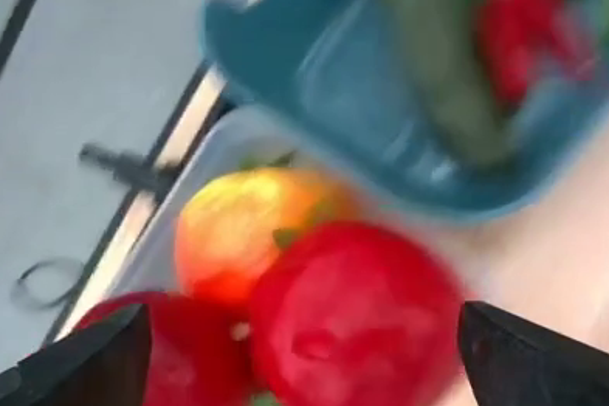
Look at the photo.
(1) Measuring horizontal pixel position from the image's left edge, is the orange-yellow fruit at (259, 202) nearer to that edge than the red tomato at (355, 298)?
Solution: Yes
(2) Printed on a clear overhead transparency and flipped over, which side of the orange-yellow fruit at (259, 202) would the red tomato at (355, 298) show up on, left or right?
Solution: Left
